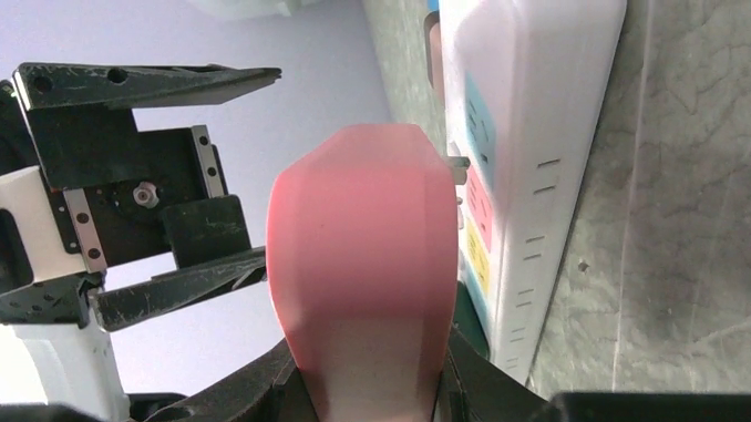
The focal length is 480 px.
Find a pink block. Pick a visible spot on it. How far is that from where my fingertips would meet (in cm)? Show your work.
Where the fingertips would meet: pixel (382, 324), depth ≈ 14.9 cm
Pink block: pixel (363, 202), depth ≈ 8.3 cm
Ahead = object depth - fingertip depth = 8.3 - 14.9 = -6.6 cm
Right of the fingertips ≈ -0.1 cm
Down from the fingertips ≈ -2.9 cm
Distance = √(ahead² + right² + down²) = √((-6.6)² + (-0.1)² + (-2.9)²) = 7.2 cm
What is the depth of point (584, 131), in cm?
15.1
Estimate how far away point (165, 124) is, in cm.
77.0
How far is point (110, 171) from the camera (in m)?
0.265
